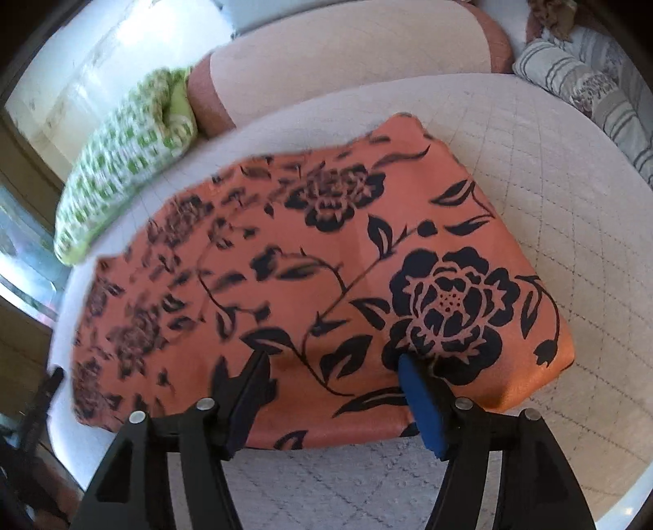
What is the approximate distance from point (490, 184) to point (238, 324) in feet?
0.750

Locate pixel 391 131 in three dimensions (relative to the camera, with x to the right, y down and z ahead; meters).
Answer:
(0.058, -0.146, 0.198)

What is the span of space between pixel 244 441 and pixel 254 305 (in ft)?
0.295

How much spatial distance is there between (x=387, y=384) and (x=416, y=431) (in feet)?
0.087

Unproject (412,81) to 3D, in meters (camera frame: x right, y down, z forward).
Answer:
(0.152, -0.376, 0.326)

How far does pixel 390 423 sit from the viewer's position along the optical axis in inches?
3.73

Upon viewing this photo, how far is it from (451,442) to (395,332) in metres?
0.063

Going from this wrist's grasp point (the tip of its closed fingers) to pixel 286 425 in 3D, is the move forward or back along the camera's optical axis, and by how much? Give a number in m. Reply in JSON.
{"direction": "back", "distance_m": 0.024}

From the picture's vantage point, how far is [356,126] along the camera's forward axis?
10.55 inches

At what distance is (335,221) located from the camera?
0.533 feet

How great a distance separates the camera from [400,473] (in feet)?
0.329

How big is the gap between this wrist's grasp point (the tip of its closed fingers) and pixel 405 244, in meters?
0.072

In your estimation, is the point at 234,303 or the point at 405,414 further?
the point at 234,303

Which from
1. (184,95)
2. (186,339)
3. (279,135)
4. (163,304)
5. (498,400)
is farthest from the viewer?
(184,95)

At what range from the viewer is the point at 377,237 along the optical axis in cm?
14.3

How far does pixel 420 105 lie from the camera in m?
0.264

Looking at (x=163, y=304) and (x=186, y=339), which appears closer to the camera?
(x=186, y=339)

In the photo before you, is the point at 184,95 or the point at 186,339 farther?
the point at 184,95

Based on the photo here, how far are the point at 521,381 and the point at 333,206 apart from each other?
0.514 feet

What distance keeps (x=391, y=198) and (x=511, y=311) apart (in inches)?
3.92

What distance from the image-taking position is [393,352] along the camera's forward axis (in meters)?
0.112

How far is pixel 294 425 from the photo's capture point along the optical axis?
10.4 centimetres

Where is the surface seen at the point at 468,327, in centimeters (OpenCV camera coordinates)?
(6.1, 1.9, 9.8)

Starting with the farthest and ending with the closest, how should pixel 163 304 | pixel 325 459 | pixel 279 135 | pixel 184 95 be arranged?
pixel 184 95 > pixel 279 135 > pixel 163 304 > pixel 325 459

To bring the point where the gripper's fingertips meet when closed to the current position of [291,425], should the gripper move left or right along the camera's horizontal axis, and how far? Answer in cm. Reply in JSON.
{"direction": "left", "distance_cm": 1.9}

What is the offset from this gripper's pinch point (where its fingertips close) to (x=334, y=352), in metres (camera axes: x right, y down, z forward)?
(0.001, -0.004, -0.009)

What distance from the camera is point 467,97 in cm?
25.3
